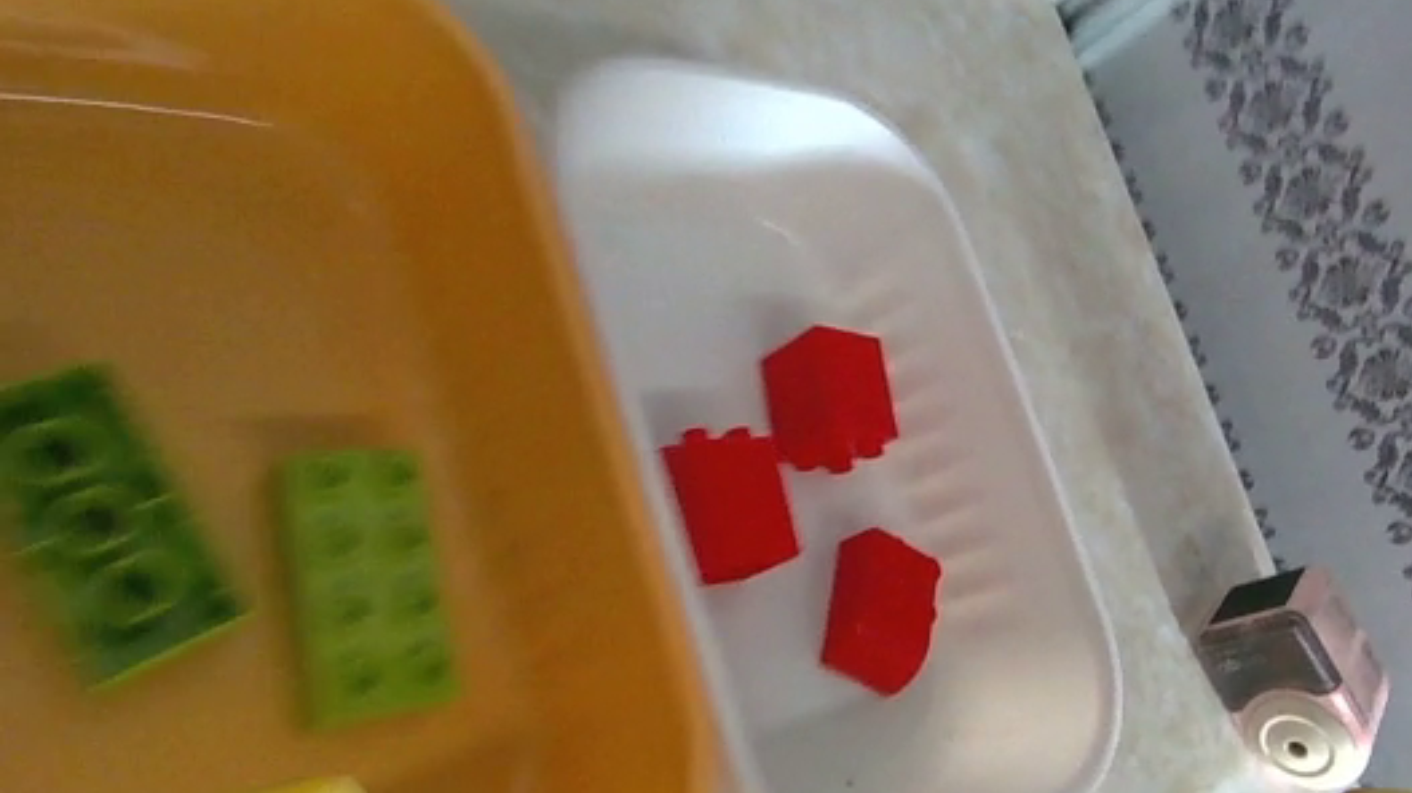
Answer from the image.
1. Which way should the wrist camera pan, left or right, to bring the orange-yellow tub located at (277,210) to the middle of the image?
left
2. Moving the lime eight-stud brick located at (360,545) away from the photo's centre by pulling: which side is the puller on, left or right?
left
